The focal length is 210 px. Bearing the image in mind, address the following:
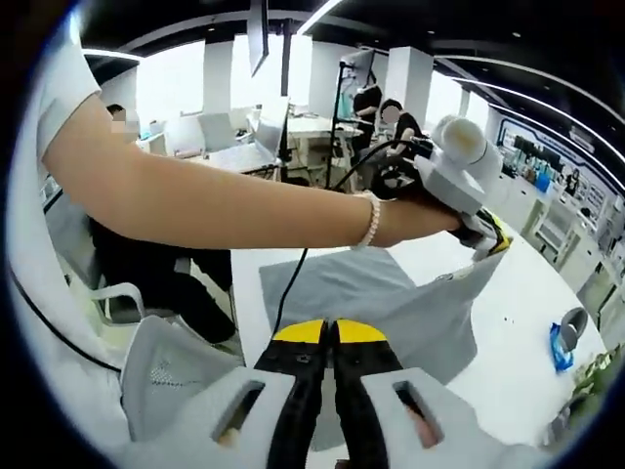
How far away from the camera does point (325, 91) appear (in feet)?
13.010

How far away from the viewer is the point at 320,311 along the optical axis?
0.388 m

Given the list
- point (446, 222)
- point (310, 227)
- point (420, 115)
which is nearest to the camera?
point (310, 227)

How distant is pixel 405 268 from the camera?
1.643 feet

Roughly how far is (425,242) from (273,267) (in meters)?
0.455

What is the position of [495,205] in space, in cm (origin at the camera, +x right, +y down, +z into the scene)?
(220.9, -29.3, 195.5)

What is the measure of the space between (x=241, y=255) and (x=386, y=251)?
386 millimetres

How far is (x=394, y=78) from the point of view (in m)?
3.536

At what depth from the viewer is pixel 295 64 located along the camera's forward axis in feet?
11.159

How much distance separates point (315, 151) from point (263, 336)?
2.799 metres

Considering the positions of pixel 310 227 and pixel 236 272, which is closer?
pixel 310 227

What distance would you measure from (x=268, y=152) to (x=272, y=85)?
4.096 m

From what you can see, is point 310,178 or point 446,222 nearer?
point 446,222

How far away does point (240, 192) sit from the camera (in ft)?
0.415

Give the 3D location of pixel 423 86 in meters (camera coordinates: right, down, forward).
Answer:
(2.279, -3.235, 3.473)

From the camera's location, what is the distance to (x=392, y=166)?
0.179 meters

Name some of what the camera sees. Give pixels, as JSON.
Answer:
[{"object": "grey towel", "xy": [392, 303]}]

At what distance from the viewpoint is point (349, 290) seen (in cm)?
43.5
